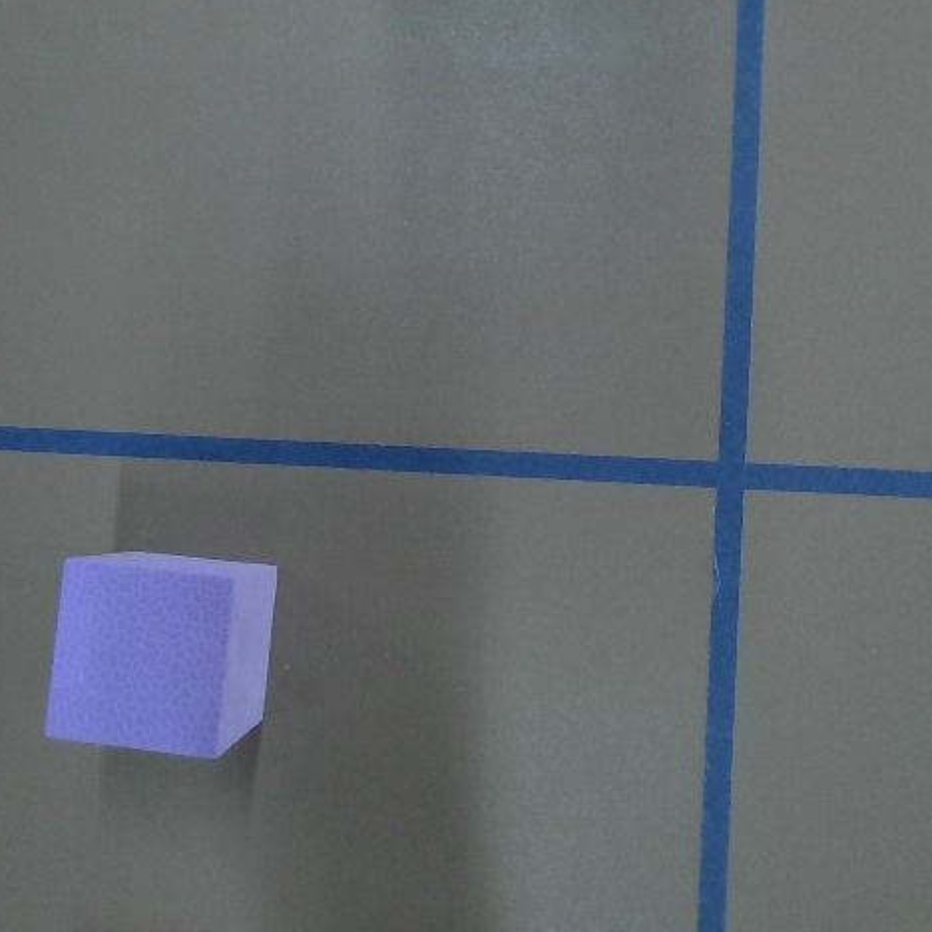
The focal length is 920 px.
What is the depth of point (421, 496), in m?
0.361
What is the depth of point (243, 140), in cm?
37.4
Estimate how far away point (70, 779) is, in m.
0.370
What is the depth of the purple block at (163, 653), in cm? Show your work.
True size ≈ 7.7 cm
Endpoints: (56, 643), (266, 664)
Size in pixels = √((266 - 56)² + (664 - 643)²) = 211 px
Depth = focal length · true size / size in pixels = 920 · 7.7 / 211 = 33.6 cm
